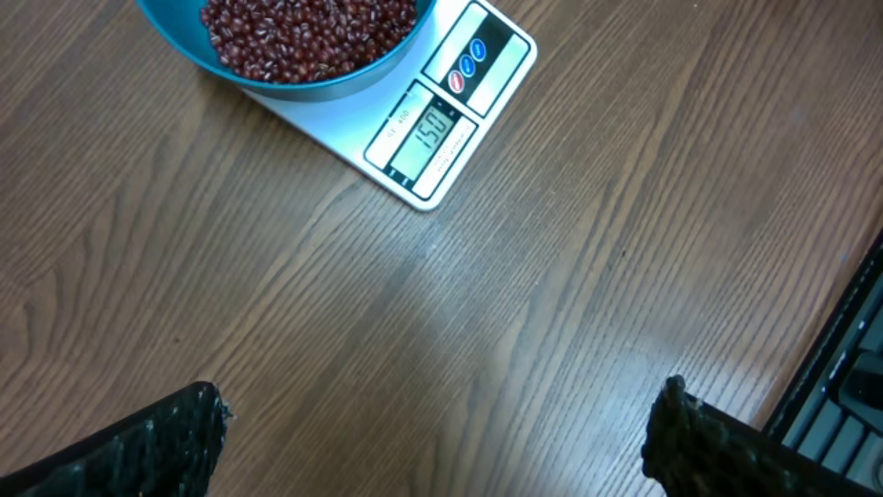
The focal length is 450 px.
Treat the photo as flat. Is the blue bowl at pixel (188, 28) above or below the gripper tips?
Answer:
Above.
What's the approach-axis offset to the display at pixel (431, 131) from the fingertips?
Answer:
Roughly 0.248 m.
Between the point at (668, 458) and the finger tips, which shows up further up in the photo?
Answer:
The finger tips.
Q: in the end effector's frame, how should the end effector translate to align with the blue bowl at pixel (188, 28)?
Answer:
0.146 m left, 0.074 m up.
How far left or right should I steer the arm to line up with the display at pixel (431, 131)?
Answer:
0.008 m left.
